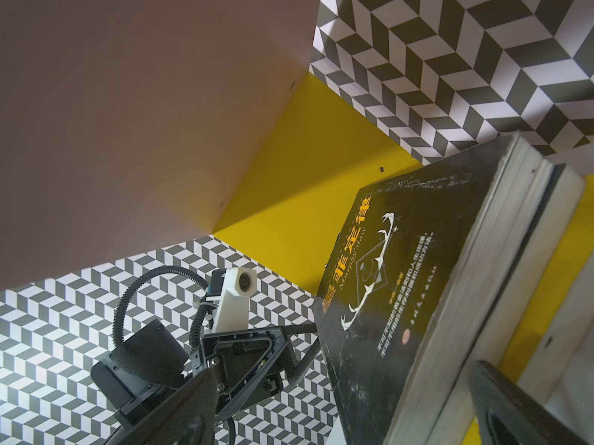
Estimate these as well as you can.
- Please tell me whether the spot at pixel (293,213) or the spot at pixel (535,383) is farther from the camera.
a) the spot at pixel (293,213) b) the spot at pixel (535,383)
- a) the spot at pixel (293,213)
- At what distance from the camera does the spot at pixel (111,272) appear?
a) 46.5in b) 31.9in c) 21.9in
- c) 21.9in
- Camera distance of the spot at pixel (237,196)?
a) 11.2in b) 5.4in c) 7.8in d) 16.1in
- a) 11.2in
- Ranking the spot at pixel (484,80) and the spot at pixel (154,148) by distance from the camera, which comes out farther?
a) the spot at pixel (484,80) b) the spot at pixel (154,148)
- a) the spot at pixel (484,80)
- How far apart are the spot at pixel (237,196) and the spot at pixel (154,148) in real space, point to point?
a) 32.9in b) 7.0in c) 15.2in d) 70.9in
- b) 7.0in
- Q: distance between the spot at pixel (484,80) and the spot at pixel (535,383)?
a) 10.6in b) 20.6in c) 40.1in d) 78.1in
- a) 10.6in
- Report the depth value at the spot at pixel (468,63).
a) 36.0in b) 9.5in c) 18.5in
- b) 9.5in
